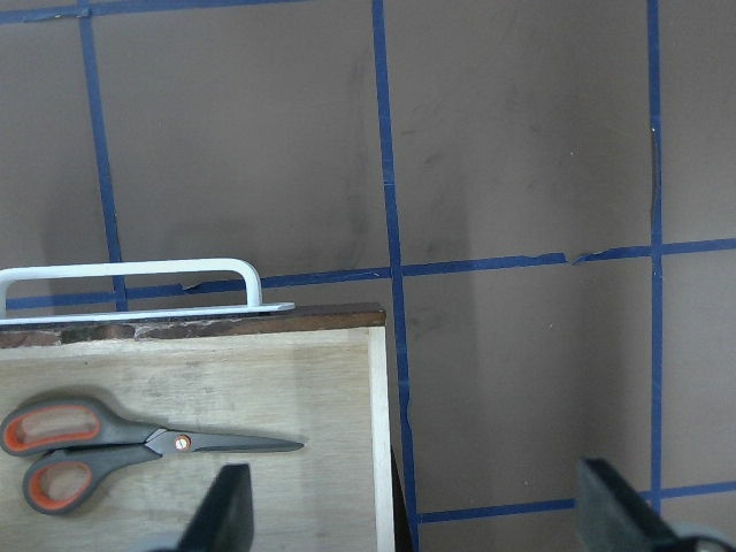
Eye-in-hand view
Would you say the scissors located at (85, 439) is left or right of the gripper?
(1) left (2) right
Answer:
(1)
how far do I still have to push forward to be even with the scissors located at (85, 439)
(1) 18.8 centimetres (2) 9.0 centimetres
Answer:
(1)
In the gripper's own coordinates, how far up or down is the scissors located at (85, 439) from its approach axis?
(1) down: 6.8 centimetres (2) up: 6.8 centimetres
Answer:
(1)
